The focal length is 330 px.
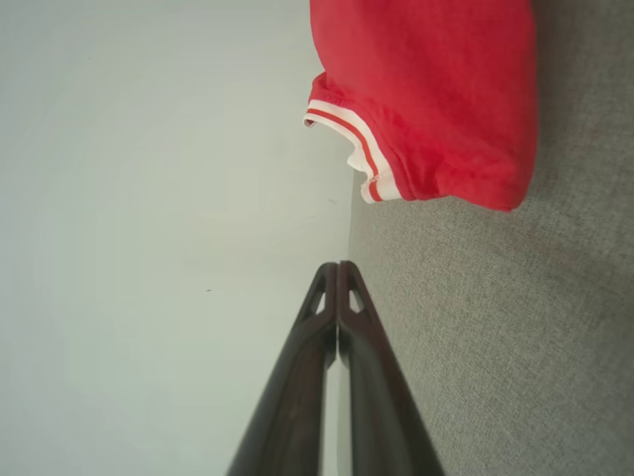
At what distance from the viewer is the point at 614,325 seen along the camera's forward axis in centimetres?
9.4

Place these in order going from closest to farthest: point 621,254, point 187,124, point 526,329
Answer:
point 621,254 < point 526,329 < point 187,124

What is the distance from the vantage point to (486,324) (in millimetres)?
148

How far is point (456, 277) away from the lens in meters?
0.17

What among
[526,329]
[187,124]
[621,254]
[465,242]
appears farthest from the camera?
[187,124]

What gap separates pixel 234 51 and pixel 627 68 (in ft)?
1.68

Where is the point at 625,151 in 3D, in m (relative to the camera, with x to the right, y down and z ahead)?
(0.098, -0.028, 0.094)

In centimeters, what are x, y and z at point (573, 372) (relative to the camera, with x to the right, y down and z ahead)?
(9.3, 4.9, 10.5)

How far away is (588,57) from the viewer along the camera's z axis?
0.11m

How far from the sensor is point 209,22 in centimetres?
49.4

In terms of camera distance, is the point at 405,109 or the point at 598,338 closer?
the point at 598,338

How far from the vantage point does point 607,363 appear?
94mm

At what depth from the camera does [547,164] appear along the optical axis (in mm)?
121

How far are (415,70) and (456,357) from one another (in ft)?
0.47

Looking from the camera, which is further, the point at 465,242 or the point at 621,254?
the point at 465,242

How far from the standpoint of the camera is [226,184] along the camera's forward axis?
1.731ft

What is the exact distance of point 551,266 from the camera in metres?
0.12

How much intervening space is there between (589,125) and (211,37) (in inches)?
20.52

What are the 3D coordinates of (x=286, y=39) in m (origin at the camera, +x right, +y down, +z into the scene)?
(-0.043, -0.292, 0.505)

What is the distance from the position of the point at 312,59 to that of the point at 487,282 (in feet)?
1.54

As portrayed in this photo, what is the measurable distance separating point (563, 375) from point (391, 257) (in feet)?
0.50

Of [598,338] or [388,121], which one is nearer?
[598,338]

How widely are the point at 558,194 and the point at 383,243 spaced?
0.16 metres
